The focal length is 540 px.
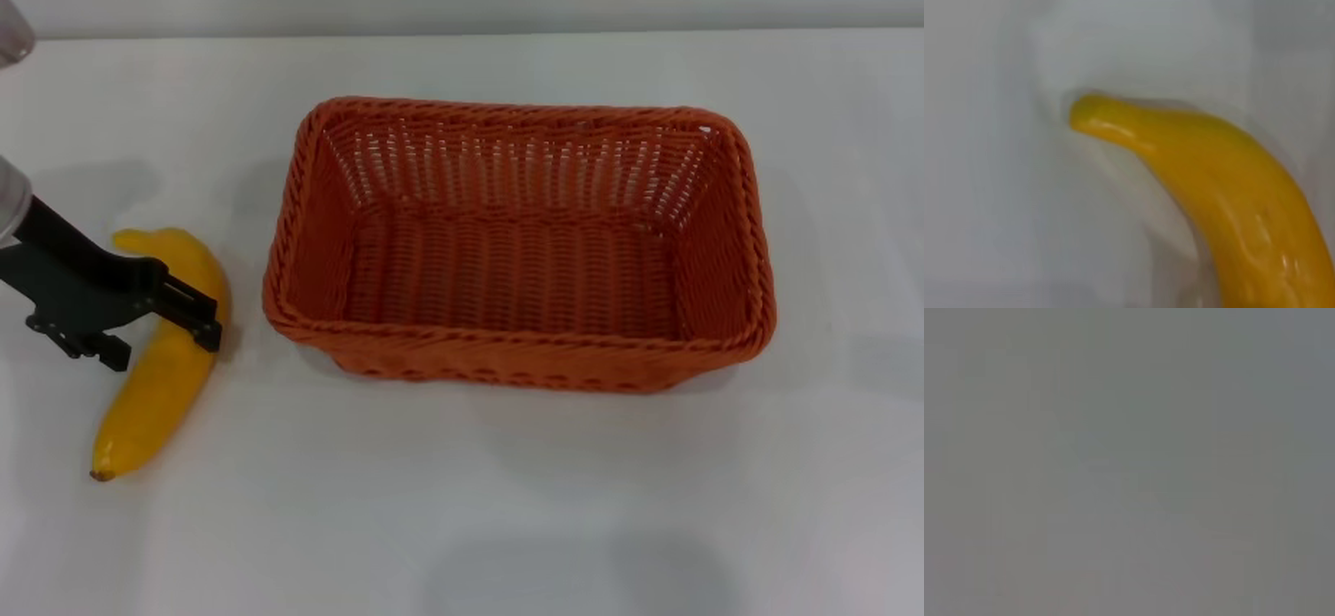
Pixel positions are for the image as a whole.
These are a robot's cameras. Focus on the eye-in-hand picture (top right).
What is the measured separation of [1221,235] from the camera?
6.92 inches

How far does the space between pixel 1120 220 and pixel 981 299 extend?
5.3 cm

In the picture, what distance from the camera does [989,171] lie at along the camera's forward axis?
0.178 meters

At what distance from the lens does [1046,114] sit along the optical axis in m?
0.182

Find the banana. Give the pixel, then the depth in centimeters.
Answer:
(1225,207), 17.3 centimeters

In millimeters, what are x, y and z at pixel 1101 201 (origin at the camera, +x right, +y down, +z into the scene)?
(-10, 17, 188)

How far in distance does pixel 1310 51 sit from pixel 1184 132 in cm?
7.0

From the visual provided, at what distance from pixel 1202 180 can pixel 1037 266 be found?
0.062 metres

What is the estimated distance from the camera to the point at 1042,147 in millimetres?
182

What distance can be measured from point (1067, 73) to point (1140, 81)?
26mm

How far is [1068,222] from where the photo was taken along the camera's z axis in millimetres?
185

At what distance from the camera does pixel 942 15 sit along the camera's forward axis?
172 millimetres

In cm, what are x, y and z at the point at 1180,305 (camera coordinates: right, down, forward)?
(1.8, 5.5, 19.7)

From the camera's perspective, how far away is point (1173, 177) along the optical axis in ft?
0.582

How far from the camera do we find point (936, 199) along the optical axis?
17.4 centimetres
